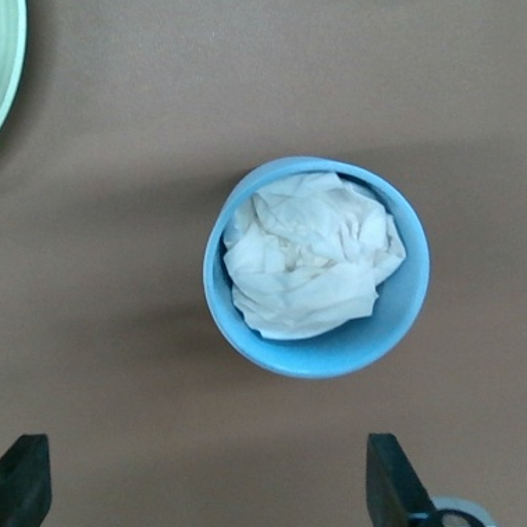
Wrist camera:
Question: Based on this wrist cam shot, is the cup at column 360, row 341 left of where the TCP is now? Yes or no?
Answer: No.

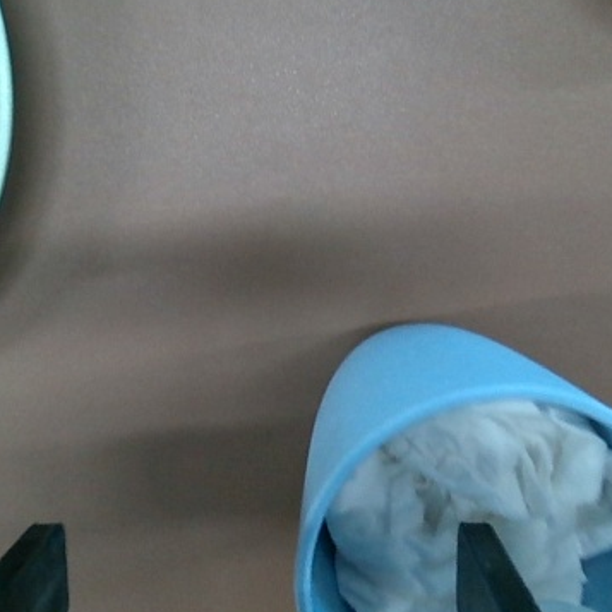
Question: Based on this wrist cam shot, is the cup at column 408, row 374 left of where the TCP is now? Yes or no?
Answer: No.

